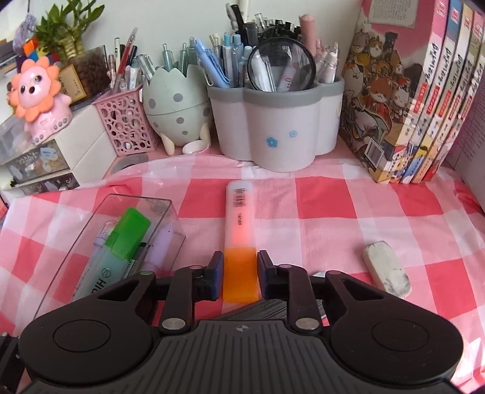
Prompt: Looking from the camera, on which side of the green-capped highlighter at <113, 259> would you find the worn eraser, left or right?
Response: Right.

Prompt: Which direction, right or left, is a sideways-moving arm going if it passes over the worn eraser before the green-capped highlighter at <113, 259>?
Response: Left.

